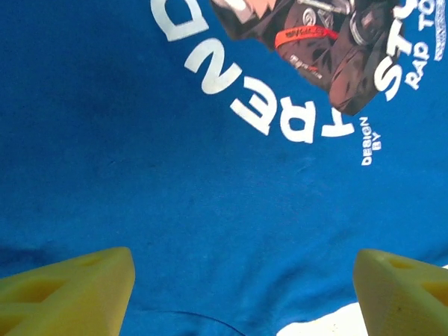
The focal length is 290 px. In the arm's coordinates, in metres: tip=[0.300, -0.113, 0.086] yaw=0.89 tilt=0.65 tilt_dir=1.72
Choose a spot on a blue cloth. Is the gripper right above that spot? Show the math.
Blue cloth: pixel (224, 202)
Going straight down, the gripper lands at: (182, 218)
Gap right in the picture ≈ 0.025 m
Gap up in the picture ≈ 0.007 m
Picture right, in the arm's axes = (cos(yaw), sin(yaw)) = (cos(0.89), sin(0.89)) = (0.629, 0.777)
Picture up, in the arm's axes = (-sin(yaw), cos(yaw)) = (-0.777, 0.629)
Move = gap right · picture right + gap up · picture up = 0.025 · (0.629, 0.777) + 0.007 · (-0.777, 0.629) = (0.010, 0.024) m
New position = tip + move = (0.300, -0.113) + (0.010, 0.024) = (0.310, -0.089) m
Distance to move = √(0.010² + 0.024²) = 0.026 m
Lined up (within 0.02 m)? 0.026 ≥ 0.02, so no
